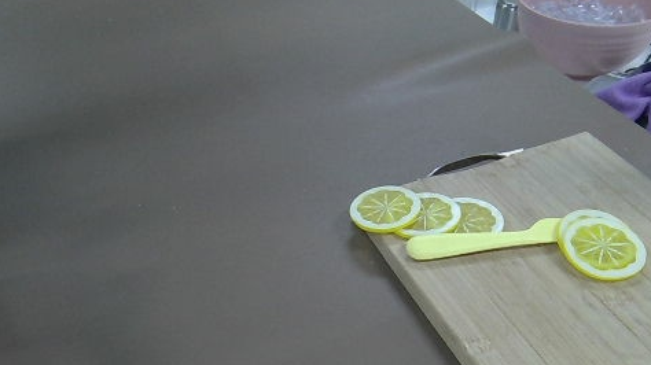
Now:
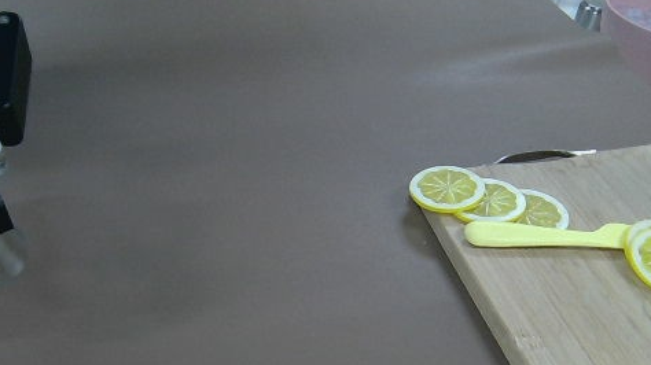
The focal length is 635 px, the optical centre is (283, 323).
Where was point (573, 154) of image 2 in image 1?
[502, 155]
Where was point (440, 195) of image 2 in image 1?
[379, 216]
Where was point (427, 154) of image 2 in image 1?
[364, 176]
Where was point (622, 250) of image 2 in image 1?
[556, 243]
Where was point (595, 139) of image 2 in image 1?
[522, 137]
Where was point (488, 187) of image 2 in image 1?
[423, 201]
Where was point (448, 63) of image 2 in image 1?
[375, 83]
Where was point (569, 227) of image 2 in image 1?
[504, 228]
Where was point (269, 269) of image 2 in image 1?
[227, 312]
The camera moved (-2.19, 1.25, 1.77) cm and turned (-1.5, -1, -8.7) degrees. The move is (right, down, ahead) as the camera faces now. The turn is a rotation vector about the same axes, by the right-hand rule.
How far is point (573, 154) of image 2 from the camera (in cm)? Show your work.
Match in image 1: (502, 155)
Lens distortion: small
With the camera's turn undone = (502, 155) rotated by (1.5, 1, 8.7) degrees = (540, 172)
Shift in x = 540 − 573 = -33 px
Pixels from centre = 540 − 283 = 257 px
Depth = (focal length × move right − pixels from centre × move ahead) ÷ shift = (635 × (-2.19) − 257 × 1.77) ÷ (-33) = (-1390.65 − 454.89) ÷ (-33) = -1845.54 ÷ (-33) = 55.9 cm
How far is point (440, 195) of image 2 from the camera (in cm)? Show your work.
Match in image 1: (379, 216)
Lens distortion: small
With the camera's turn undone = (379, 216) rotated by (1.5, 1, 8.7) degrees = (407, 215)
Shift in x = 407 − 440 = -33 px
Pixels from centre = 407 − 283 = 124 px
Depth = (focal length × move right − pixels from centre × move ahead) ÷ shift = (635 × (-2.19) − 124 × 1.77) ÷ (-33) = (-1390.65 − 219.48) ÷ (-33) = -1610.13 ÷ (-33) = 48.8 cm
